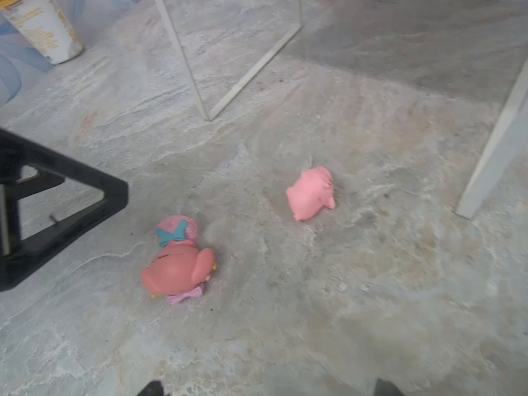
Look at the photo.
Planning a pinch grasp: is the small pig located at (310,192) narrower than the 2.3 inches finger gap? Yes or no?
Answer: Yes
